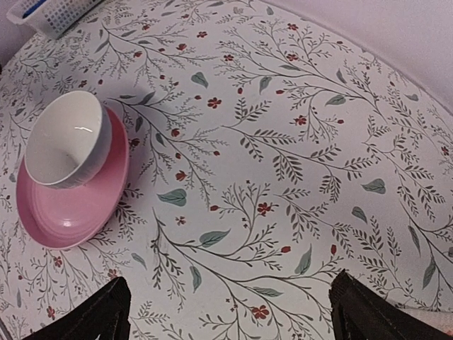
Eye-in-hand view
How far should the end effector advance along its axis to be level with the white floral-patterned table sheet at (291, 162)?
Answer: about 17.2 cm
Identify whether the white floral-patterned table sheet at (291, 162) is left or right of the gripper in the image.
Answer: right
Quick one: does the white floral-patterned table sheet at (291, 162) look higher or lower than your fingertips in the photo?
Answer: higher
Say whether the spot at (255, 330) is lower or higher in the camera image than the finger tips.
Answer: lower
